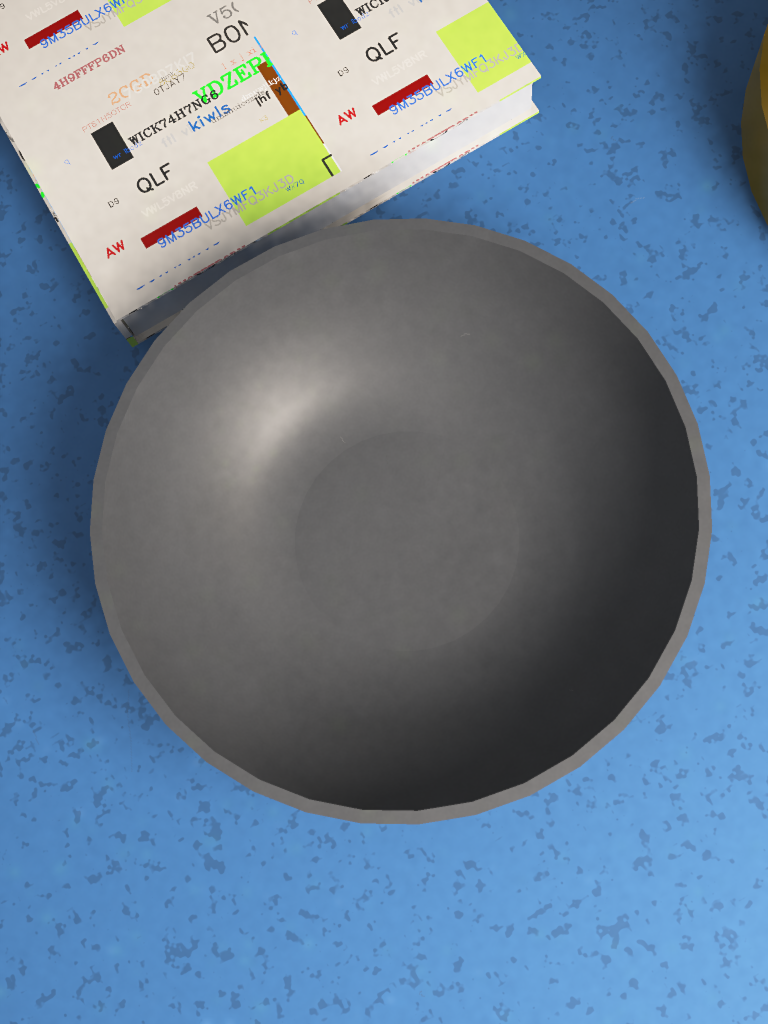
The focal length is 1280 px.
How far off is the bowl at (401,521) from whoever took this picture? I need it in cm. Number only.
34.5
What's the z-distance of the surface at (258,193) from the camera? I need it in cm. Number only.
35.5
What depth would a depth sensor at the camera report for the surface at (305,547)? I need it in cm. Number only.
34.6
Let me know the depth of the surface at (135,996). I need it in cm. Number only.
32.7
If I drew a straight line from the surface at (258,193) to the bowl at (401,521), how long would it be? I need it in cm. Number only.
9.9
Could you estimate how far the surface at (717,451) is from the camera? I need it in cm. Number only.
34.6
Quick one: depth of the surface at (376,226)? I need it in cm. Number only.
32.4
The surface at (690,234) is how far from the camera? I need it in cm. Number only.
36.2
